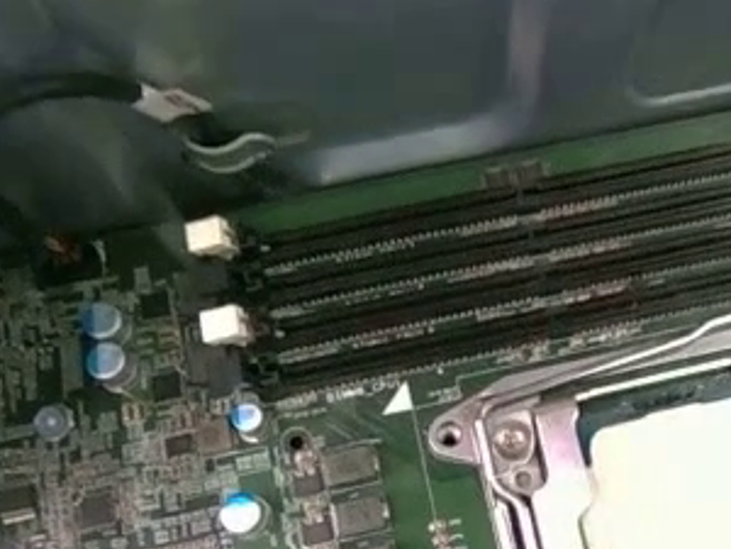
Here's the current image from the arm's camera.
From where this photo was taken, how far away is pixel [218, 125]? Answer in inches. I'd estimate 8.1 inches.
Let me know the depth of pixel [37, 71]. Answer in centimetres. 17.6 centimetres or so.
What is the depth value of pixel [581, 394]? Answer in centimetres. 20.5 centimetres or so.
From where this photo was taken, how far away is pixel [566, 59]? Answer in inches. Close to 7.9 inches.
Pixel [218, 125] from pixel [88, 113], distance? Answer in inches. 1.1 inches
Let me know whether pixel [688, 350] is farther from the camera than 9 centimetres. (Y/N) Y
